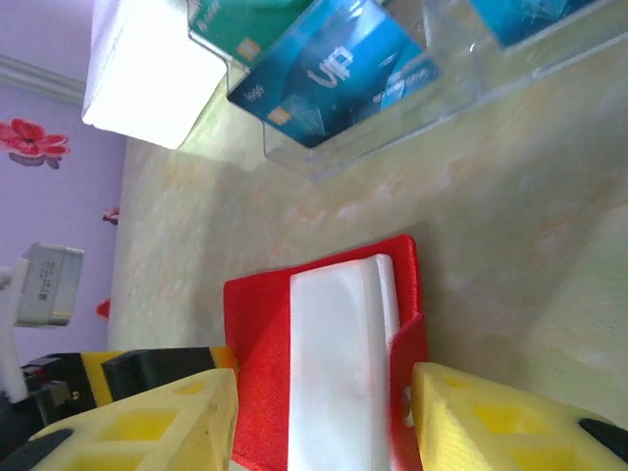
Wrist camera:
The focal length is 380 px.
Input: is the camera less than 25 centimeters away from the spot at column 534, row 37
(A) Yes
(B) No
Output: A
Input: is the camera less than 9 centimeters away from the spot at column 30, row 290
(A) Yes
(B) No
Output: B
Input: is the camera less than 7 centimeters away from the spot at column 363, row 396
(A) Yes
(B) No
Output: B
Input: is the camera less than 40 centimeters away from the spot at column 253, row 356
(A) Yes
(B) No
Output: A
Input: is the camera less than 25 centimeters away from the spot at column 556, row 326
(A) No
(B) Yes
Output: B
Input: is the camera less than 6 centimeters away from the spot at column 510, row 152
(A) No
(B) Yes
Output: A
